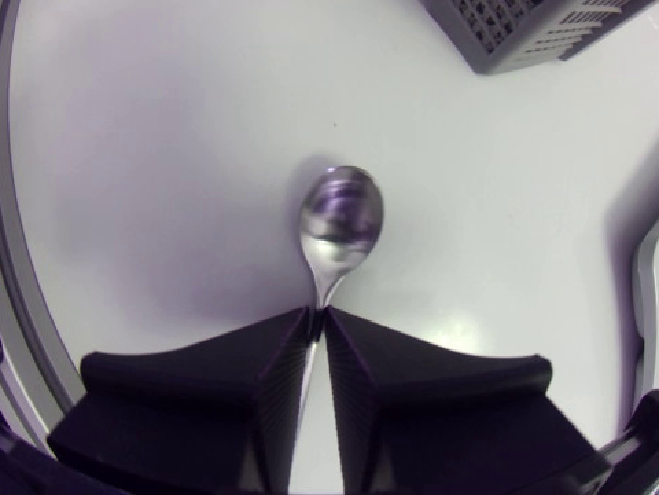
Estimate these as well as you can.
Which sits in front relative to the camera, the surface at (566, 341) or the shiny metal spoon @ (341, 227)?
The shiny metal spoon @ (341, 227).
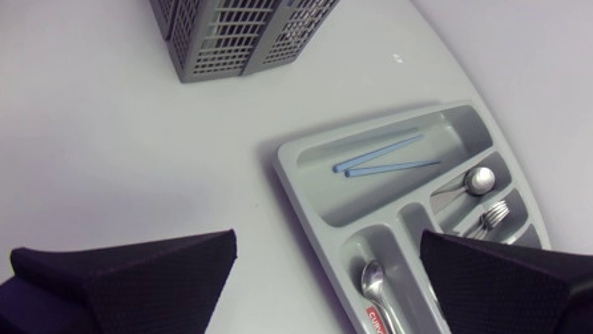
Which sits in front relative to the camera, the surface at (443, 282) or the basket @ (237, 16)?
The surface at (443, 282).
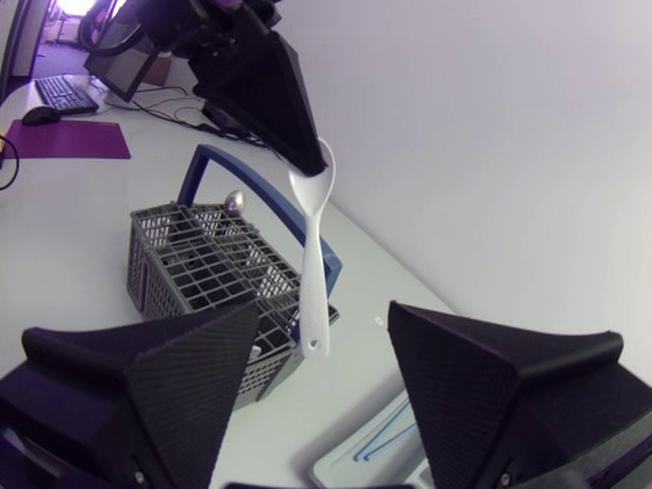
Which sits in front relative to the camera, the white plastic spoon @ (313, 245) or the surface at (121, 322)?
The white plastic spoon @ (313, 245).
